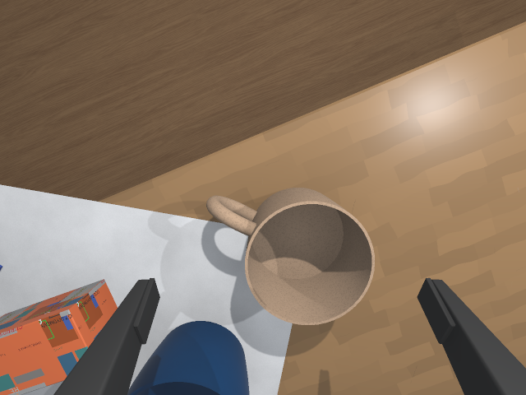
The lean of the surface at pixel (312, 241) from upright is 90°.
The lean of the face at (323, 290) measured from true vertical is 1°.
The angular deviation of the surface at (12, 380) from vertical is 90°.
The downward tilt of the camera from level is 81°.
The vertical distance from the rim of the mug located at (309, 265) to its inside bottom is 6.6 centimeters.
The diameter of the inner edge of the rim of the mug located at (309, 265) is 7.9 centimeters.
